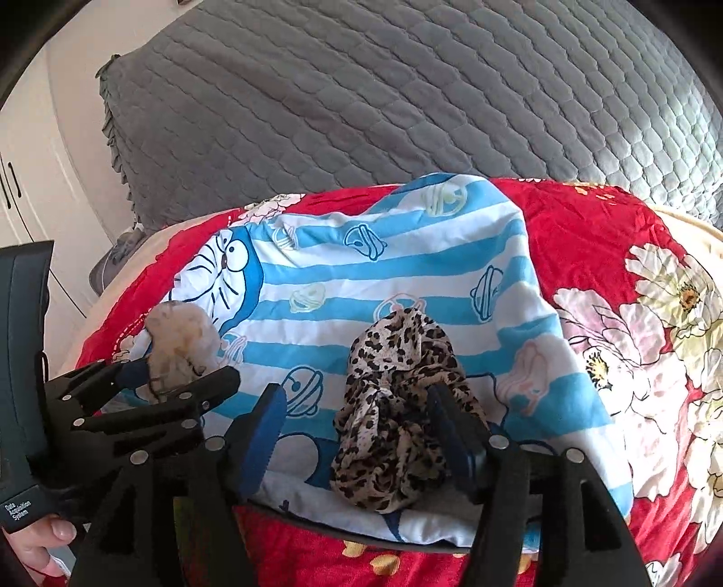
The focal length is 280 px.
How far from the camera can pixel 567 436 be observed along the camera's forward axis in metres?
0.069

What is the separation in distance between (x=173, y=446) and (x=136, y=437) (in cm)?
2.0

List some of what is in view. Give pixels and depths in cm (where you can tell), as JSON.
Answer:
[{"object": "bunched leopard-print sock", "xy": [397, 415], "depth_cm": 11.6}, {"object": "cream sock", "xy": [180, 339], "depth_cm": 14.8}, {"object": "red floral quilt", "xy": [610, 252]}]

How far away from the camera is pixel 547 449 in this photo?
0.252ft

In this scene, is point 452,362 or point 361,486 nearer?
point 361,486

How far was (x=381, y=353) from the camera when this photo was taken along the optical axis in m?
0.153

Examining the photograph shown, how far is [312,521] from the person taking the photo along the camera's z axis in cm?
9.2

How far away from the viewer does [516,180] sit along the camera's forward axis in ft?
0.968

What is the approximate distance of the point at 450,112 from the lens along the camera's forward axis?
325 mm

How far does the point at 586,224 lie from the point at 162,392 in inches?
15.25

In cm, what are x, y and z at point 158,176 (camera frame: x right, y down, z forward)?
(-47.8, -33.2, 47.0)

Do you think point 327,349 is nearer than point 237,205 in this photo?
Yes

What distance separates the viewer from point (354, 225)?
0.225m

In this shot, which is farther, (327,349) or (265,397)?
(327,349)

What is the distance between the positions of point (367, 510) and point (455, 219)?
7.51 inches

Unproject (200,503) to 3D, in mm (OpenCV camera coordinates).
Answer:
(-39, 47, 48)

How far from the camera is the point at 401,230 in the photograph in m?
0.210

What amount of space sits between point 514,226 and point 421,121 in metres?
0.300
